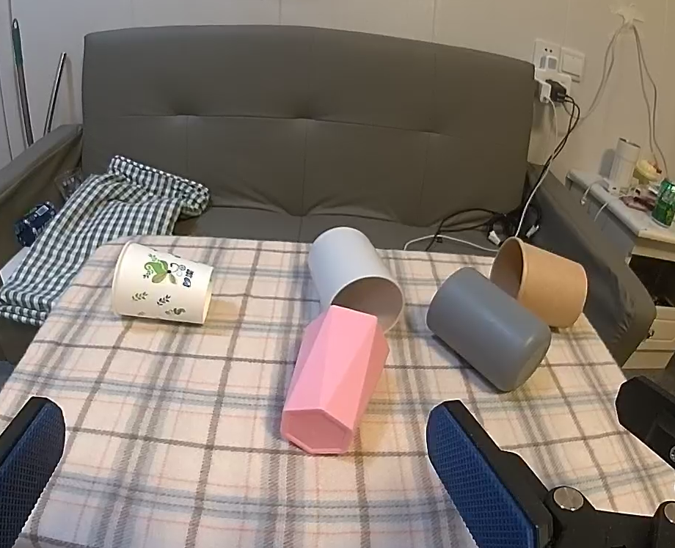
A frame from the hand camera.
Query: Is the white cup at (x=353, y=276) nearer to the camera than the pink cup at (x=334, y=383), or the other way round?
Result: That would be the pink cup.
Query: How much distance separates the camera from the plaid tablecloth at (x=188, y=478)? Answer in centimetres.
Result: Maybe 26.2cm.
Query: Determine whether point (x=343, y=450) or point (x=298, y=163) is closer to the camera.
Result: I'd say point (x=343, y=450).
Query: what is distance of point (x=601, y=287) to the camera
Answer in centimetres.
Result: Estimated at 78.7cm.
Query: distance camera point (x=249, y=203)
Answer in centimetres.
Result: Roughly 108.7cm from the viewpoint.
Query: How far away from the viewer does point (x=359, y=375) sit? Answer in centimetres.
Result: That's 30.0cm.
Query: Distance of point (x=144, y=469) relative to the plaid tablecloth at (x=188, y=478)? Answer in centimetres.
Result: Looks like 3.0cm.
